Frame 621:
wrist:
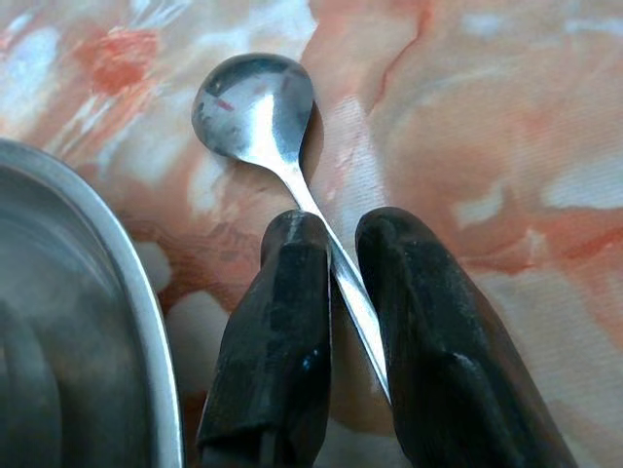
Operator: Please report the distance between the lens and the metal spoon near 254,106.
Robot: 14.1 centimetres
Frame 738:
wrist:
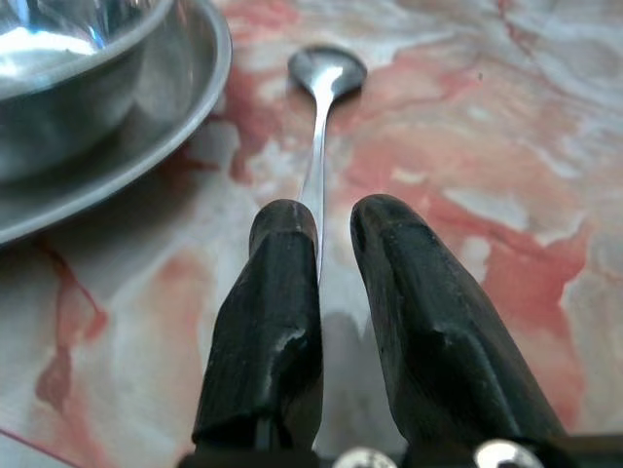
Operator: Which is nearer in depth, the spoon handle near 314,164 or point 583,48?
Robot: The spoon handle near 314,164
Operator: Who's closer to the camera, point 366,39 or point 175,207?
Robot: Point 175,207
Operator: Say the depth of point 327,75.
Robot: 20.0 centimetres
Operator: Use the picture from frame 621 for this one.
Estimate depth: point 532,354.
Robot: 8.6 centimetres
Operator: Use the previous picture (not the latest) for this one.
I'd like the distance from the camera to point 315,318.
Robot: 6.2 centimetres
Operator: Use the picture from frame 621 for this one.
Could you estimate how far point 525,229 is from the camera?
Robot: 9.7 centimetres
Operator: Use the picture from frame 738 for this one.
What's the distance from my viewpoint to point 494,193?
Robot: 16.2 centimetres
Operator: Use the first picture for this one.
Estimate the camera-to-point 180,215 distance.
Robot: 12.6 centimetres
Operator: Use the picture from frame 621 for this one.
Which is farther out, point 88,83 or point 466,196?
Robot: Point 88,83
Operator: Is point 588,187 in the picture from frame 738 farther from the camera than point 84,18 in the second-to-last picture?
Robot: No
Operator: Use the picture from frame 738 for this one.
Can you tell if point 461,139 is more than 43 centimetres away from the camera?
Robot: No
